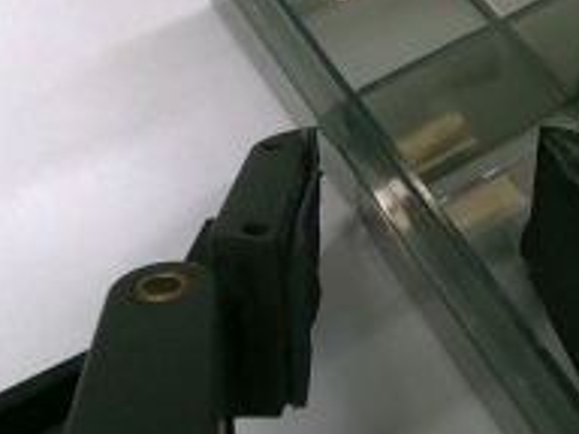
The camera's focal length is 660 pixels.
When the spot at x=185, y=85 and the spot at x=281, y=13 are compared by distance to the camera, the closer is the spot at x=281, y=13.
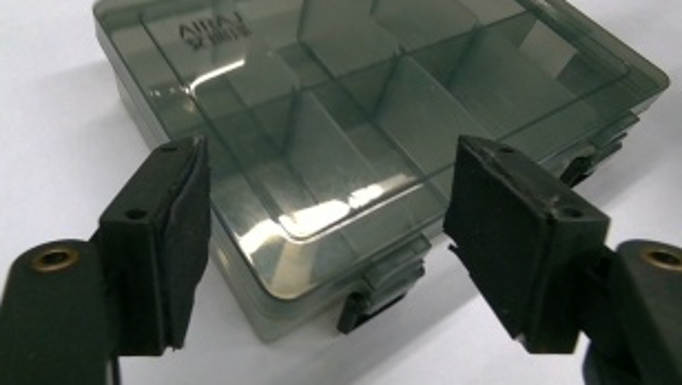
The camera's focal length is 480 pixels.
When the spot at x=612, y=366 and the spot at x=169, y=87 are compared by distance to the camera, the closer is the spot at x=612, y=366.
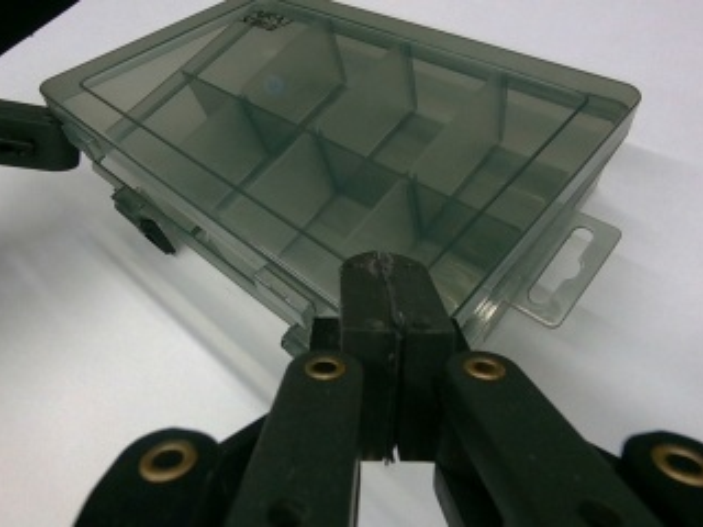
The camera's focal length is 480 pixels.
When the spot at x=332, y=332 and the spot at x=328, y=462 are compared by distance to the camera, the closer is the spot at x=328, y=462.
